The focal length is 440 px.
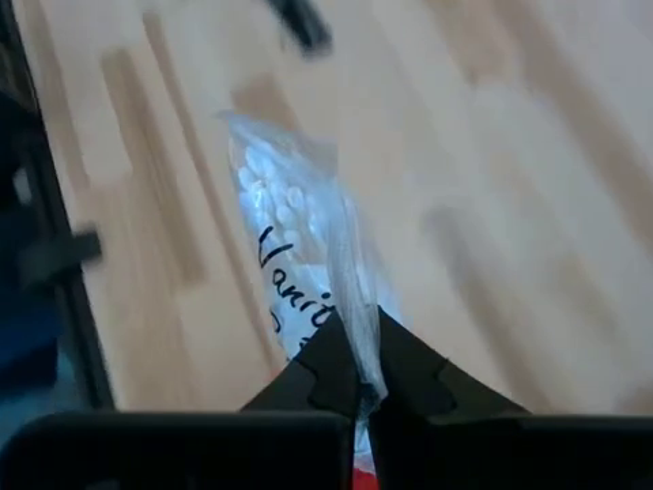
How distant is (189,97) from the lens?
0.337 metres

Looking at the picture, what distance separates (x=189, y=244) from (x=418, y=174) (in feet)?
0.550

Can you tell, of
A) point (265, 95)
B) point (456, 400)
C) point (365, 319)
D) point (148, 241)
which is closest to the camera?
point (456, 400)

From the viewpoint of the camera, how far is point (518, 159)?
317 mm

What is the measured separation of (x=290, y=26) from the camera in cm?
35.4

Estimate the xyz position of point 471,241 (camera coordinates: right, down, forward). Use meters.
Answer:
(0.098, -0.002, 0.300)

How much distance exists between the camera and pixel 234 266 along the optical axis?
0.975ft

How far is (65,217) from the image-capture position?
1.015ft

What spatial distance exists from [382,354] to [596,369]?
259mm

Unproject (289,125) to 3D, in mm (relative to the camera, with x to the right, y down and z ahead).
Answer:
(-28, -89, 328)

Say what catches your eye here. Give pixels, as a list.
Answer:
- clear packet (289, 218)

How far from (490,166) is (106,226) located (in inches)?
10.84

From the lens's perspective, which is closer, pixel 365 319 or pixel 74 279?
pixel 365 319

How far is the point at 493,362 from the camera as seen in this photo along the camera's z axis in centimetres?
27.7

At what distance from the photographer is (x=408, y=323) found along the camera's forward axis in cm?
28.5

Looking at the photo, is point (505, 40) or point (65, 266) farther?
point (505, 40)

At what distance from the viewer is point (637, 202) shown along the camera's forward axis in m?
0.306

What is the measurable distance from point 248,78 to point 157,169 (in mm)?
100
